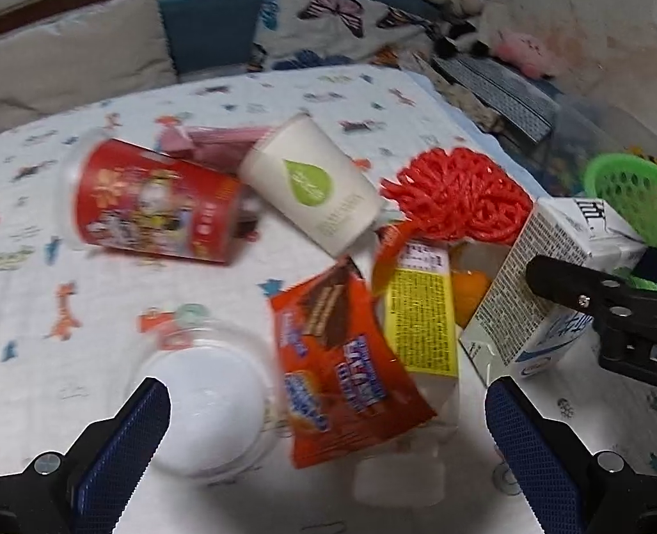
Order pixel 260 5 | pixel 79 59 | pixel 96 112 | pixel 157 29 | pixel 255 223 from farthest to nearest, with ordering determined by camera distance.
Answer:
pixel 260 5, pixel 157 29, pixel 79 59, pixel 96 112, pixel 255 223

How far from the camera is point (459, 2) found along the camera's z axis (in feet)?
3.627

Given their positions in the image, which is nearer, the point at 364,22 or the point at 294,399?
the point at 294,399

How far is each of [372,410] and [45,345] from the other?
0.699 feet

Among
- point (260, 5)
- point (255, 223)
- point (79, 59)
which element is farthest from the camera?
point (260, 5)

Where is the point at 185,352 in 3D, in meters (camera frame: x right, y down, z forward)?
(-0.084, 0.050, 0.218)

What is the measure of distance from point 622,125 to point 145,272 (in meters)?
1.210

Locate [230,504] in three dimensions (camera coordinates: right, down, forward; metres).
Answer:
(-0.047, 0.115, 0.162)

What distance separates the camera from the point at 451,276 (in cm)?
22.0

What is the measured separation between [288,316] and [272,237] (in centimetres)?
9.3

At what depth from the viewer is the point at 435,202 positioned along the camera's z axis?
186 millimetres

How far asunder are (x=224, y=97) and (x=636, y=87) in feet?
3.568

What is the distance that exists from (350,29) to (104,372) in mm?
1173

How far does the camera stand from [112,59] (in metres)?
0.844

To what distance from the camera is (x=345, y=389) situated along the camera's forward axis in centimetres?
15.5

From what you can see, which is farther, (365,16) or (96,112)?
(365,16)

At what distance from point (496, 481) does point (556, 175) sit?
92.8cm

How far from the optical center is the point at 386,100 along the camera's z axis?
18.98 inches

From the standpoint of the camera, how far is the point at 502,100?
103.4 centimetres

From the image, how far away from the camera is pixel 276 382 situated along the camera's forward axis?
211 millimetres

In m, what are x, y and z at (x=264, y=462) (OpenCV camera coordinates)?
(-0.032, 0.099, 0.180)

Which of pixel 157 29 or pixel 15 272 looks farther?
pixel 157 29

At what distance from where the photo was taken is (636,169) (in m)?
0.388
